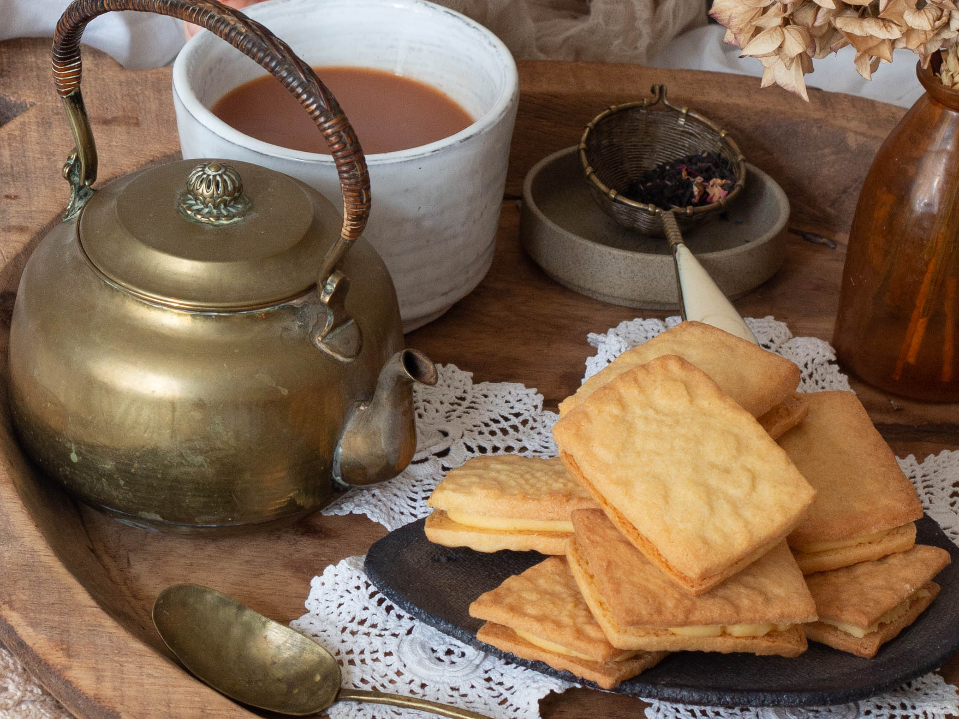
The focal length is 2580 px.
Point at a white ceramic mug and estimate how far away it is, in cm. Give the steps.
Location: (403, 183)
Edges: (199, 32), (499, 221)
Span in the image = sqrt((499 - 199)**2 + (221 - 32)**2) = 355 px
Actual span ~ 11.1 cm
Distance = focal length * actual span / span in the image = 2580 * 11.1 / 355 = 80.7 cm
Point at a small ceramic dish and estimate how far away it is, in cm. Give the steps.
Location: (693, 673)
Edges: (370, 577), (950, 657)
Span in the image = sqrt((950 - 370)**2 + (657 - 577)**2) = 585 px
Actual span ~ 15.9 cm
Distance = focal length * actual span / span in the image = 2580 * 15.9 / 585 = 70.1 cm
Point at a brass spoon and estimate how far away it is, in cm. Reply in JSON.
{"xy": [302, 668], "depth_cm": 69.7}
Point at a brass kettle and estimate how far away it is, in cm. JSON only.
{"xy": [211, 317], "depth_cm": 71.5}
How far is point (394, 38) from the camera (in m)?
0.84
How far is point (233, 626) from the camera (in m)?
0.71
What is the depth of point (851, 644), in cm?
69.3
